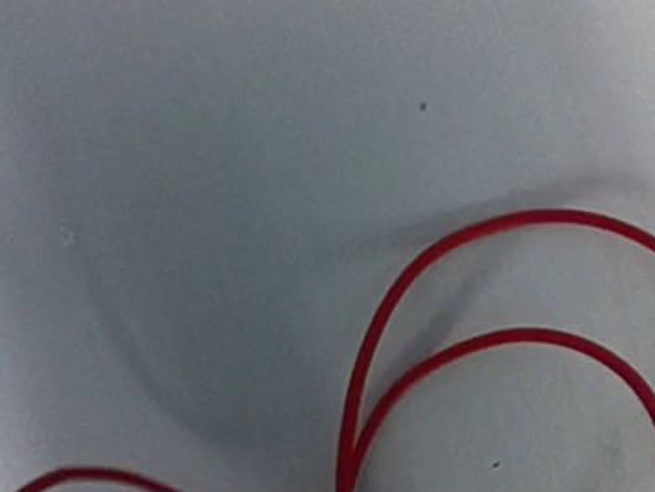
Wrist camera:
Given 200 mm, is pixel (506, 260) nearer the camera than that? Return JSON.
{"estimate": true}
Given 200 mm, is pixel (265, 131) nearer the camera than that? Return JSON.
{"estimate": true}
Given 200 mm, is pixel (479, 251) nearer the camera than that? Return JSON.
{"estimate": true}
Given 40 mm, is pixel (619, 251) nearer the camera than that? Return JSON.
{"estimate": false}
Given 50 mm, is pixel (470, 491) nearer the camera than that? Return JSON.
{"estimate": false}
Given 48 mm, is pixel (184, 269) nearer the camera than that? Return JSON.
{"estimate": false}
